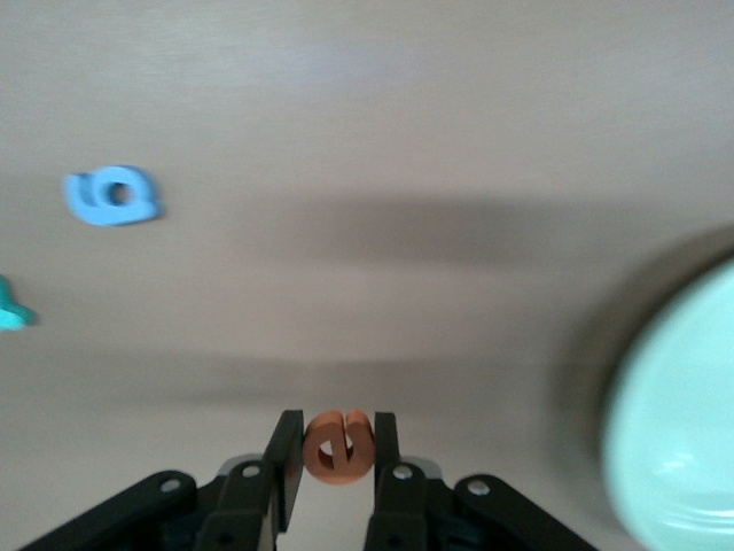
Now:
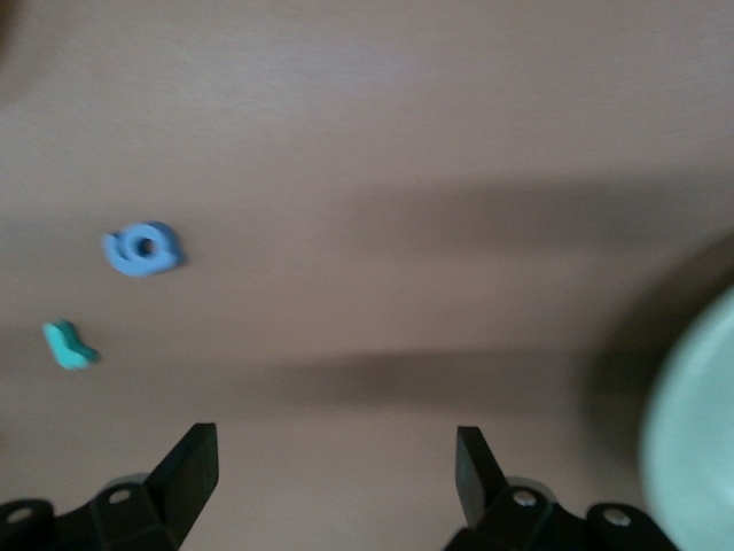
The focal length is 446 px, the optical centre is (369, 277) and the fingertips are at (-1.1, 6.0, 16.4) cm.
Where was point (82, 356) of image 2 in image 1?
[16, 315]
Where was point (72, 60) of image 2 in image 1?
out of view
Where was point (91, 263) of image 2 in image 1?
[41, 207]
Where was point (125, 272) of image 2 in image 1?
[87, 220]
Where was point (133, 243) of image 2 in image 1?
[103, 188]
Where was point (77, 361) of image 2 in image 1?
[9, 321]
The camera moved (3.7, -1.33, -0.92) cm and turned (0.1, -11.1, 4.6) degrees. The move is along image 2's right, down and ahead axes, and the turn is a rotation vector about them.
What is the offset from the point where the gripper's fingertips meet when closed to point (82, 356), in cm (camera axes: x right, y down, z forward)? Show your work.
Match in image 1: (16, 315)
Lens distortion: small
With the camera's turn undone = (16, 315) rotated by (-0.1, 11.1, -4.6) degrees = (143, 333)
Parallax in x = 143 - 82 = 61 px
Pixels from centre = 143 - 369 = -226 px
Depth = (focal length * move right - pixels from centre * move ahead) / parallax = (446 * 3.7 - (-226) * (-0.92)) / 61 = (1650.2 - 207.92) / 61 = 1442.28 / 61 = 23.6 cm
Right of the camera ≈ -15.4 cm
Down from the camera ≈ 4.2 cm
Offset = (right, down, depth) - fingertips = (-15.4, 4.2, 23.6) - (-1.1, 6.0, 16.4) = (-14.3, -1.8, 7.2) cm
Would the fingertips close on that exact spot? no
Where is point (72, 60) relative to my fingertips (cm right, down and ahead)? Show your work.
Match in image 1: out of view, so can't triangulate
Depth by eye ≈ 19.9 cm
Right of the camera ≈ -13.5 cm
Down from the camera ≈ -9.8 cm
Offset = (right, down, depth) - fingertips = (-13.5, -9.8, 19.9) - (-1.1, 6.0, 16.4) = (-12.4, -15.8, 3.5) cm
Would the fingertips close on that exact spot? no
